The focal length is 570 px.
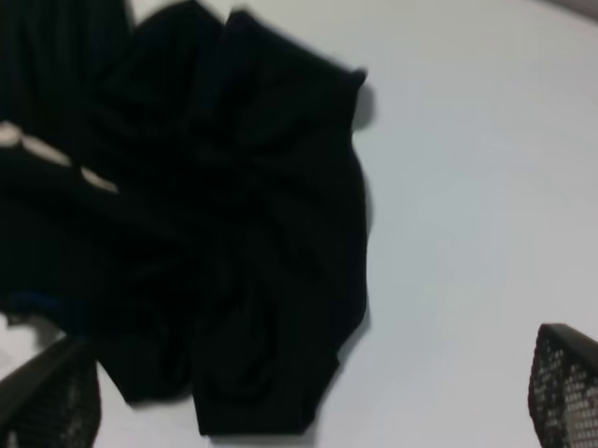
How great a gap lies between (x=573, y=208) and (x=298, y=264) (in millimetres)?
243

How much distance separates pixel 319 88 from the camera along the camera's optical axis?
0.457 metres

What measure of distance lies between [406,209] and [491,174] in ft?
0.271

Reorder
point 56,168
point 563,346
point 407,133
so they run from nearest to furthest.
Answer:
point 563,346 → point 56,168 → point 407,133

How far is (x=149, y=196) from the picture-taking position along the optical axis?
0.395 meters

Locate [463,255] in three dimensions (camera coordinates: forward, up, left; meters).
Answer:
(0.453, -0.024, -0.129)

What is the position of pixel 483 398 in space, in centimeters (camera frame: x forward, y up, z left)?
(41.7, -12.6, -13.3)

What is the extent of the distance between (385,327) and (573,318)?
150 millimetres

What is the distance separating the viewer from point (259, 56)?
448 mm

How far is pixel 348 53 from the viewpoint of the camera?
507mm

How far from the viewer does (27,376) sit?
0.090m

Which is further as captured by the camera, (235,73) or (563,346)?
(235,73)

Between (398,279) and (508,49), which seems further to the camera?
(508,49)

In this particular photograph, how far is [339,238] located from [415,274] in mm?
67

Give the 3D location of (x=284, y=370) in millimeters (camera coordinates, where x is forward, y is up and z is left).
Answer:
(370, -95, 11)

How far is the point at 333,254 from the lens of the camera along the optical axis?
1.391ft

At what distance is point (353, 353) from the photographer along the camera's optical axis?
41.6cm

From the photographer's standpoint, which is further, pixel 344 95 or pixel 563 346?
pixel 344 95

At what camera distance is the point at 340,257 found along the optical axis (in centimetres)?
42.6

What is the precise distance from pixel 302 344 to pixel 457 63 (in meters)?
0.299

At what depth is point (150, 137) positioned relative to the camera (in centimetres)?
42.5

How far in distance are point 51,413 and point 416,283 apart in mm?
376

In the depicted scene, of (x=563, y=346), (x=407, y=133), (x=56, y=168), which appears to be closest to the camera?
(x=563, y=346)
